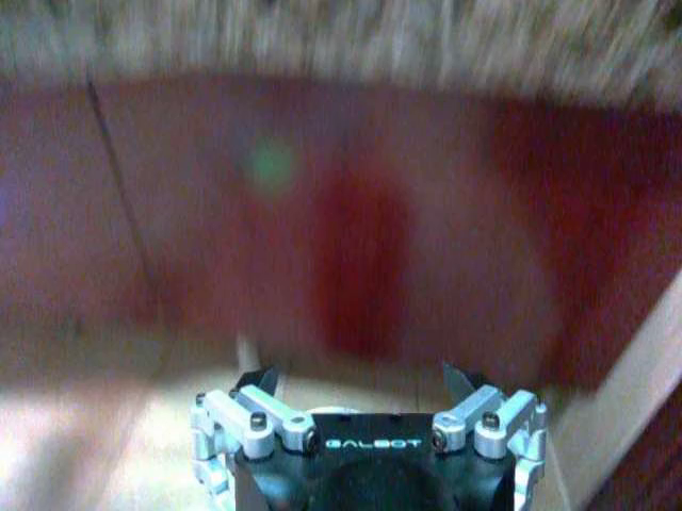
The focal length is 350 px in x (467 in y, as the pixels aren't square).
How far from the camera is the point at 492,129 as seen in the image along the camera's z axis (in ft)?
1.193

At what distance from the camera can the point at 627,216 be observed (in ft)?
1.343

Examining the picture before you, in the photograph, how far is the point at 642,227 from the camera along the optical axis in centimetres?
41.5

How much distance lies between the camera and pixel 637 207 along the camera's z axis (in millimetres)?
404

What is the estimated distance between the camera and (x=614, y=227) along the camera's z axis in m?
0.416
